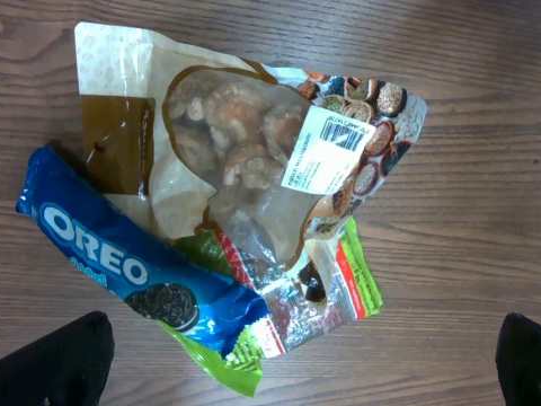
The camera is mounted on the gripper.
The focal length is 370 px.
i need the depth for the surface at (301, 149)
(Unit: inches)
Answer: It's 7.9 in away.
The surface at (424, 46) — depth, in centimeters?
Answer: About 27.1 cm.
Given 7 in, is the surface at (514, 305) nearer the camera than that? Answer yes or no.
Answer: No.
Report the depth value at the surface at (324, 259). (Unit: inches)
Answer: Approximately 8.8 in.
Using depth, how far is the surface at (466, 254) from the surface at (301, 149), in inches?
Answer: Roughly 8.7 in.
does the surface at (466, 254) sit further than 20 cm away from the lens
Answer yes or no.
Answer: Yes.
